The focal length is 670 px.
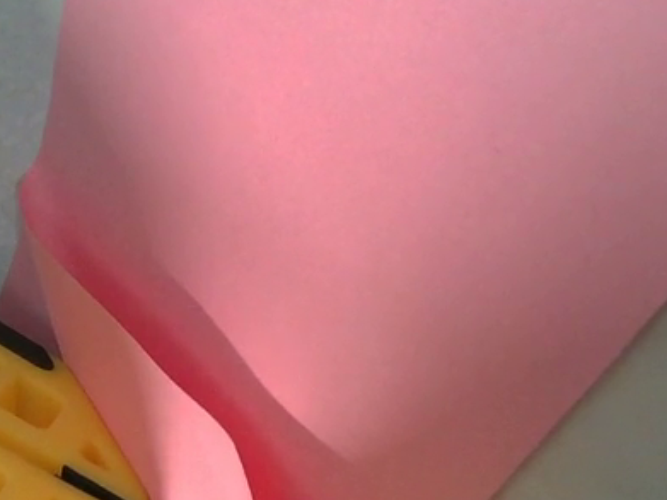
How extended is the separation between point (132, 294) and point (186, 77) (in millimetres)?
39

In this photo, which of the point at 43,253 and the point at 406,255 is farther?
the point at 43,253

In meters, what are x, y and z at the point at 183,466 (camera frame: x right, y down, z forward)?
(-0.026, 0.037, 0.111)

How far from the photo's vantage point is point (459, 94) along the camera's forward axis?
7.6cm

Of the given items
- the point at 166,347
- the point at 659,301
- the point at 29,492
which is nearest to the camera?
the point at 659,301

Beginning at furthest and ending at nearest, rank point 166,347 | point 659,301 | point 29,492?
point 166,347 → point 29,492 → point 659,301

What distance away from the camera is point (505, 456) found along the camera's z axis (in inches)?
3.10

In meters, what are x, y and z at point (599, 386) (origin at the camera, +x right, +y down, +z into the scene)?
(0.027, 0.014, 0.072)

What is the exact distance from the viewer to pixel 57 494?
0.304ft

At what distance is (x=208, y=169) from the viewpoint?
9.9 centimetres

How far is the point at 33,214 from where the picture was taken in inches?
5.09

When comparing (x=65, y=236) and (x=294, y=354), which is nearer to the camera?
(x=294, y=354)

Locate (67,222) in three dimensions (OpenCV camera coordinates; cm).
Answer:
(-5.0, -0.5, 12.3)

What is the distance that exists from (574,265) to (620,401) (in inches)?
0.58

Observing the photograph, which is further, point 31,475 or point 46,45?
point 46,45

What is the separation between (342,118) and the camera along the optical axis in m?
0.085

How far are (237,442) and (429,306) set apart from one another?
43 millimetres

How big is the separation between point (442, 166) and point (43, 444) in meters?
0.074

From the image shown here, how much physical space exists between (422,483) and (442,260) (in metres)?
0.029

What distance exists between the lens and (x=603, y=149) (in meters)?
0.069

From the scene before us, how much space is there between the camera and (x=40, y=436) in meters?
0.101

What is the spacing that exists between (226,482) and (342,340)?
0.119 ft

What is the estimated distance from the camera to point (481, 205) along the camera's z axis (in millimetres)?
76
